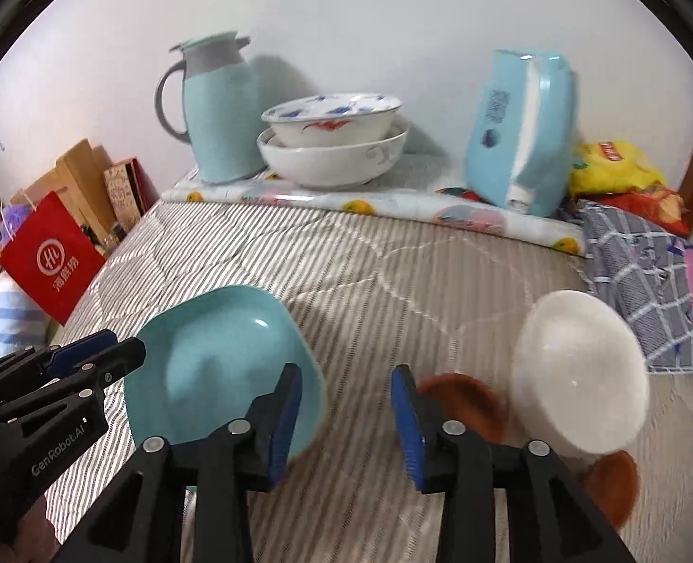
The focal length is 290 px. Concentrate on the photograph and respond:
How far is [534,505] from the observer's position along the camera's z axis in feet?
0.133

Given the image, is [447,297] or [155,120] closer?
[447,297]

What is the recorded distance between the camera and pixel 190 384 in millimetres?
192

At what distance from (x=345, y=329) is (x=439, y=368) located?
0.266 ft

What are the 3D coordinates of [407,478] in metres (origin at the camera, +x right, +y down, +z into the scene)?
(0.040, 0.128, 0.155)

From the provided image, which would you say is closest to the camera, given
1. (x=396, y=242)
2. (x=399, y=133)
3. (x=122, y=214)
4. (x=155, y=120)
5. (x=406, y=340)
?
(x=406, y=340)

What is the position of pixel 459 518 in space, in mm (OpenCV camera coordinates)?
(23, 47, 41)

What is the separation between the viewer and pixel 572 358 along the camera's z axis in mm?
177

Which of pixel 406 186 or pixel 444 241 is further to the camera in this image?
pixel 406 186

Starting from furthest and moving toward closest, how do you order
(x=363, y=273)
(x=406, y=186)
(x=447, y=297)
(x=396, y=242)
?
1. (x=406, y=186)
2. (x=396, y=242)
3. (x=363, y=273)
4. (x=447, y=297)

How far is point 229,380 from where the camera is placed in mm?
197

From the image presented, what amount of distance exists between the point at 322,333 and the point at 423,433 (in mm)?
167

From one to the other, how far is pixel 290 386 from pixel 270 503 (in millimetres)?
125

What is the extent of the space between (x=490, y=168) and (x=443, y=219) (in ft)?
0.307

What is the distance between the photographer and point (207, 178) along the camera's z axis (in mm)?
404

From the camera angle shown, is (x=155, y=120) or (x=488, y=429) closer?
(x=488, y=429)

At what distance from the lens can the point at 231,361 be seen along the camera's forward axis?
0.674 ft

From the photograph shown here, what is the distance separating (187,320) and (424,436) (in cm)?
20.8

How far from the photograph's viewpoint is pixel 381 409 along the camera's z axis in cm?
18.9

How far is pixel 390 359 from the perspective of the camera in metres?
0.214

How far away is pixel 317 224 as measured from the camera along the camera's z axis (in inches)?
12.69

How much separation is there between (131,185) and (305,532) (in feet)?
2.711

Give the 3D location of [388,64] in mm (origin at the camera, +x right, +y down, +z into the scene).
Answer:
(62, -325, 342)
